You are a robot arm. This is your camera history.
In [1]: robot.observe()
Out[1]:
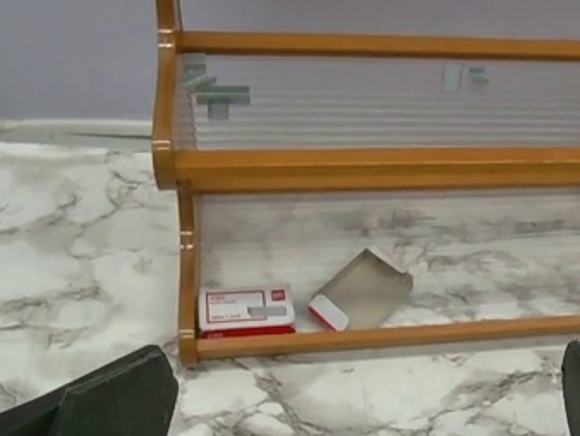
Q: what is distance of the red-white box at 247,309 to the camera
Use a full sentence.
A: Judging by eye, the red-white box at 247,309 is 0.499 m from the camera.
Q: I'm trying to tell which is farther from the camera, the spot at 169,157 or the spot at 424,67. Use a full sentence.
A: Of the spot at 169,157 and the spot at 424,67, the one sitting further away is the spot at 424,67.
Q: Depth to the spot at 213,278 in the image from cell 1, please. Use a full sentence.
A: In camera coordinates, the spot at 213,278 in the image from cell 1 has a depth of 0.551 m.
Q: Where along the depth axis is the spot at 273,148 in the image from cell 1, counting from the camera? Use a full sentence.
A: The photo places the spot at 273,148 in the image from cell 1 at a depth of 0.430 m.
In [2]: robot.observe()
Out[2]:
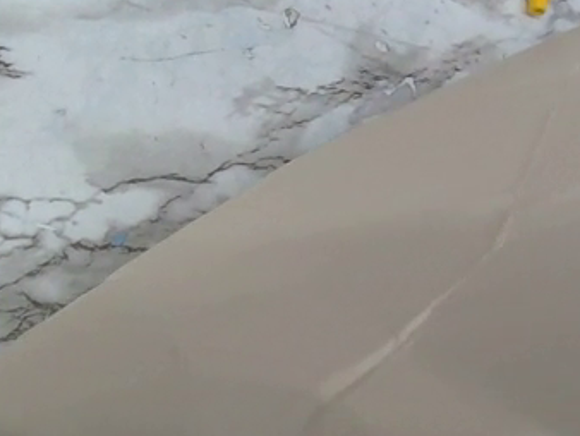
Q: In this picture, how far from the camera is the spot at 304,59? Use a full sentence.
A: The depth of the spot at 304,59 is 0.282 m.
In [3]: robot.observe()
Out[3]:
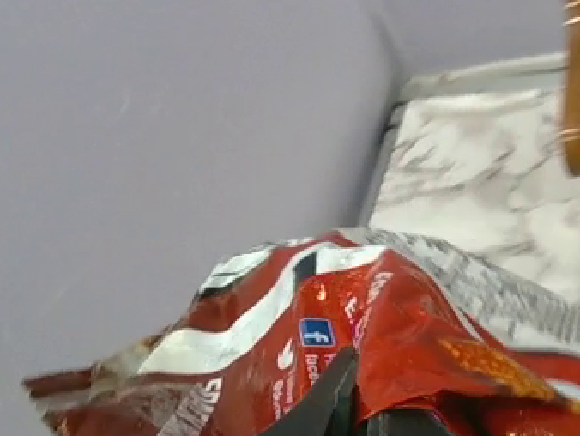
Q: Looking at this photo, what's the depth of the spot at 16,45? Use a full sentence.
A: Looking through the camera, the spot at 16,45 is about 0.410 m away.
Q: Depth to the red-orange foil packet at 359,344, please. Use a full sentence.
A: Relative to the camera, the red-orange foil packet at 359,344 sits at a depth of 0.135 m.
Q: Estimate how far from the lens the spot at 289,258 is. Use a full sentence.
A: The photo places the spot at 289,258 at a depth of 0.175 m.
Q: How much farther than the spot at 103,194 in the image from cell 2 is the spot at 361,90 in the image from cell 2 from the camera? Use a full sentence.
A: Seen from the camera, the spot at 361,90 in the image from cell 2 lies further off than the spot at 103,194 in the image from cell 2 by about 0.039 m.
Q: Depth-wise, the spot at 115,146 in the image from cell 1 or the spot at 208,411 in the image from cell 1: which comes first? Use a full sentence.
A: Between the spot at 208,411 in the image from cell 1 and the spot at 115,146 in the image from cell 1, the nearer to the camera turns out to be the spot at 208,411 in the image from cell 1.
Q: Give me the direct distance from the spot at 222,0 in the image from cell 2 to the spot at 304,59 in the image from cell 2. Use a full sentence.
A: A string stretched from the spot at 222,0 in the image from cell 2 to the spot at 304,59 in the image from cell 2 would measure 0.038 m.
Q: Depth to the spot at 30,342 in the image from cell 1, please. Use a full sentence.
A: The spot at 30,342 in the image from cell 1 is at a depth of 0.511 m.
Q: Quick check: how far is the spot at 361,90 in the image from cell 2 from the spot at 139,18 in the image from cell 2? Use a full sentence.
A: The spot at 361,90 in the image from cell 2 and the spot at 139,18 in the image from cell 2 are 0.090 m apart.
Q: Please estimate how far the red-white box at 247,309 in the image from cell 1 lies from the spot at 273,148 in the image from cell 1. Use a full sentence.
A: The distance separating the red-white box at 247,309 in the image from cell 1 and the spot at 273,148 in the image from cell 1 is roughly 0.132 m.
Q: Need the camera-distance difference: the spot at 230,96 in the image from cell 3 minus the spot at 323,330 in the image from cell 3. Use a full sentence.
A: The range offset of the spot at 230,96 in the image from cell 3 beyond the spot at 323,330 in the image from cell 3 is 0.384 m.
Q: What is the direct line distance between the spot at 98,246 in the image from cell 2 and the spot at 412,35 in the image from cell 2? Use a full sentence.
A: The vector from the spot at 98,246 in the image from cell 2 to the spot at 412,35 in the image from cell 2 has a length of 0.160 m.
